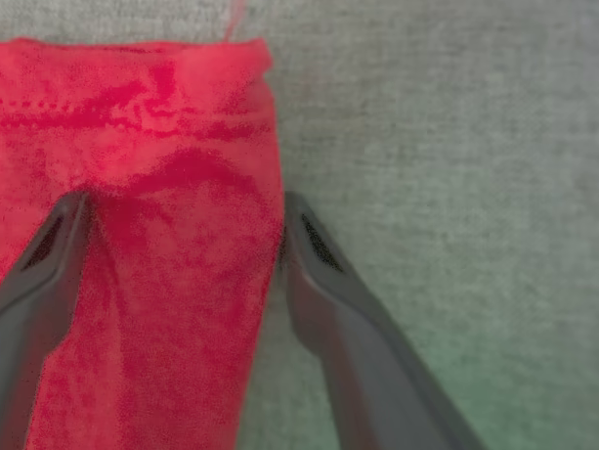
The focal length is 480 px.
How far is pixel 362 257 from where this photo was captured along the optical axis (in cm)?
11.4

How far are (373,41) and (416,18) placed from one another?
0.035 feet

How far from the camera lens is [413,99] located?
116 millimetres

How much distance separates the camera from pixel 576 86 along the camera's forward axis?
0.116 m

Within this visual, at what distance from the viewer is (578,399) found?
11.6 centimetres

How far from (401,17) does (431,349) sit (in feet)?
0.244

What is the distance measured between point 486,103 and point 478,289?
0.040 m

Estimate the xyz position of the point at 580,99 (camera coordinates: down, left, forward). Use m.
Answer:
(-0.027, -0.059, 0.116)

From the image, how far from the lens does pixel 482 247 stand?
0.378 feet

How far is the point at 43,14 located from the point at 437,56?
98 millimetres

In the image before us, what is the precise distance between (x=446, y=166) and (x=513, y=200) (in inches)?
0.60

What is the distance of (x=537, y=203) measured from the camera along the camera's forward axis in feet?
0.383

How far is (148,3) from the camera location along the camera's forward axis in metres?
0.113

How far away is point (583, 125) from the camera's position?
11.7 centimetres

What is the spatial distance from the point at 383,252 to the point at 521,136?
0.128ft

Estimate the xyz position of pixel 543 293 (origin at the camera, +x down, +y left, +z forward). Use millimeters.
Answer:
(14, -50, 116)

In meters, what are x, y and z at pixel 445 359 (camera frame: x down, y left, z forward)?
(0.028, -0.030, 0.114)

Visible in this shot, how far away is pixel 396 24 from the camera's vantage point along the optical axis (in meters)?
0.115
